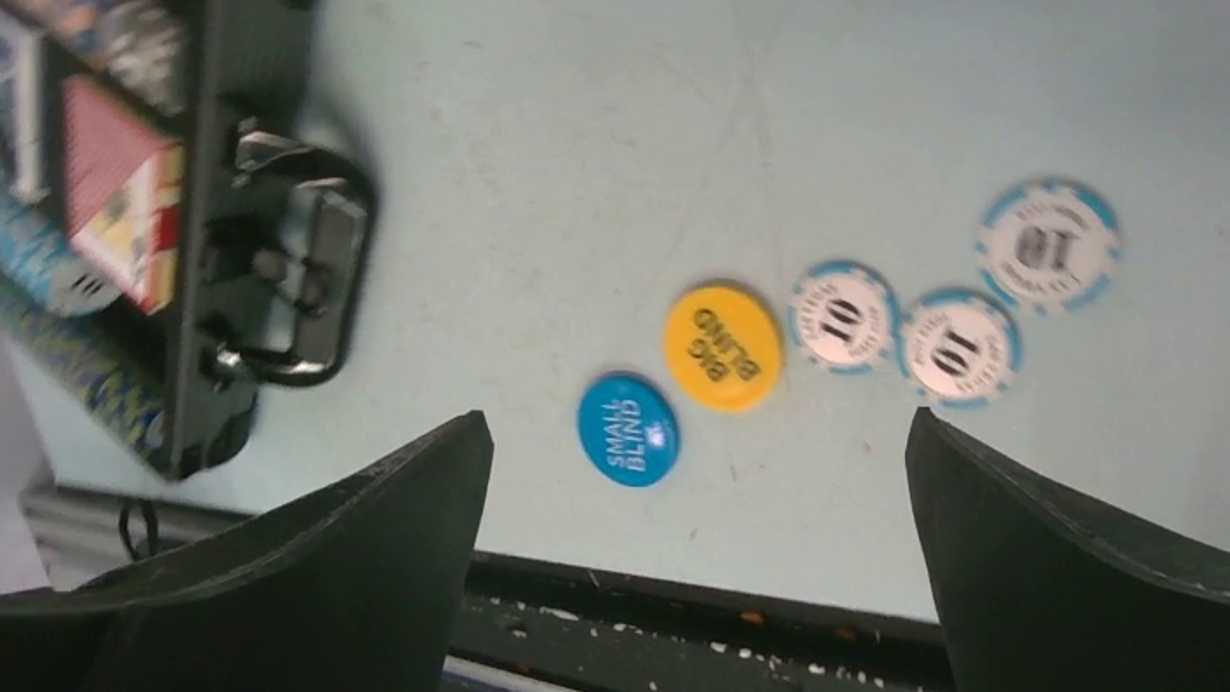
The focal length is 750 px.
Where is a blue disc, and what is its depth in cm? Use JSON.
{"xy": [628, 418], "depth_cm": 32.0}
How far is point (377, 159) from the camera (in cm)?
35.3
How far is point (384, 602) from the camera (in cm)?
10.0
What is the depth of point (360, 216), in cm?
35.0
